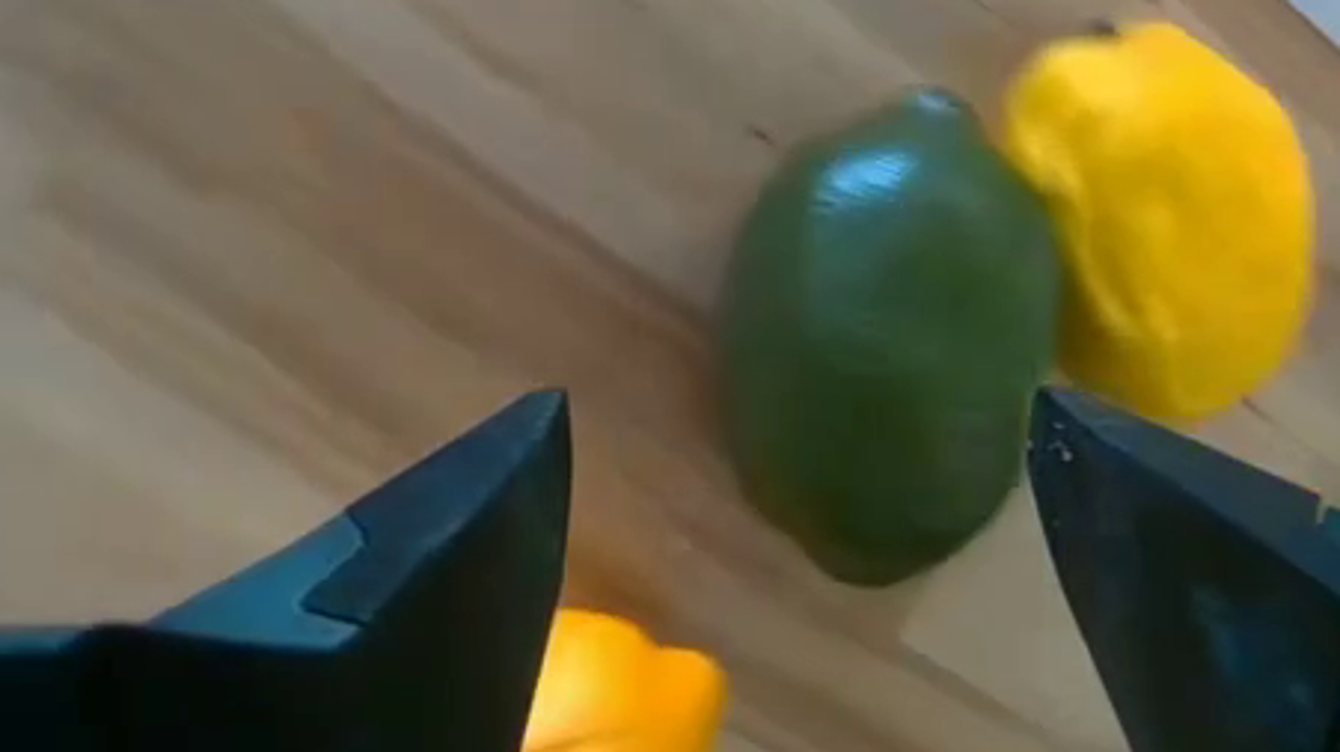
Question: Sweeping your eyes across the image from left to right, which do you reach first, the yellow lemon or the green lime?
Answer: the green lime

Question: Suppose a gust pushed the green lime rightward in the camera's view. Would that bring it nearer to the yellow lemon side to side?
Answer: yes

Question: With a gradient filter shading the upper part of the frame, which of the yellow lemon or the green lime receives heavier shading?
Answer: the yellow lemon

